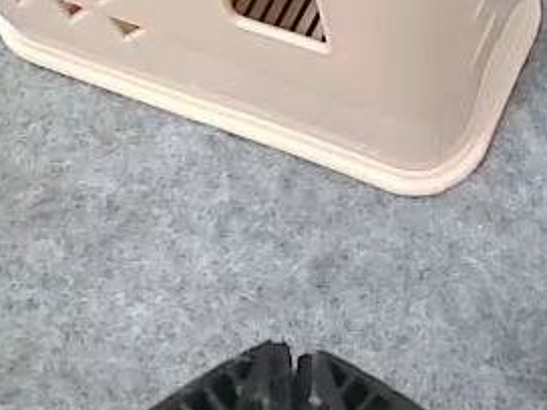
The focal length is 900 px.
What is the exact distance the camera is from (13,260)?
0.238 m

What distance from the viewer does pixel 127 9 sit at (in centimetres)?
20.5

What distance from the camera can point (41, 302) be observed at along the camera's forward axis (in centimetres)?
23.2

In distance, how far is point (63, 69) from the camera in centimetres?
25.3

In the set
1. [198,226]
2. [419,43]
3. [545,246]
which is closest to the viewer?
[419,43]

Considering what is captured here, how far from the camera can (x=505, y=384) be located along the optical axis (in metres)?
0.200

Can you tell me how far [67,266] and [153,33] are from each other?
2.54 inches

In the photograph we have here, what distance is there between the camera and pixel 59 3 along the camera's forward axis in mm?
222

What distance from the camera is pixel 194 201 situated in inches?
9.25

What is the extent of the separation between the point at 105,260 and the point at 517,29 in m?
0.120

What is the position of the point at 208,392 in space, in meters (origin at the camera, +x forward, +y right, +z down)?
(0.123, -0.009, 0.025)

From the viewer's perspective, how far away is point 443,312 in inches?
8.27

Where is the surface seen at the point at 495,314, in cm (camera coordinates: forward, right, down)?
(20.7, 5.2, 2.6)

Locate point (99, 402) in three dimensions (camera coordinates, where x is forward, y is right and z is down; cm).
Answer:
(21.9, -4.1, 4.7)

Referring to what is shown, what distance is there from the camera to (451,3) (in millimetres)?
160

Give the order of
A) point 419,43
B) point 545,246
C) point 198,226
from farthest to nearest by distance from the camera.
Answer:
1. point 198,226
2. point 545,246
3. point 419,43

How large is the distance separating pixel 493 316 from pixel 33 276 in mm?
115

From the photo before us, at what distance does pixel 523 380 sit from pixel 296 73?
0.280 ft

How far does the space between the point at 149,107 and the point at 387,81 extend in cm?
8.7

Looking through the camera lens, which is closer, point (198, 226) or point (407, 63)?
point (407, 63)

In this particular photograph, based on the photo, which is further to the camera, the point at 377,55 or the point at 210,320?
the point at 210,320

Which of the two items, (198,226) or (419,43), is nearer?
(419,43)
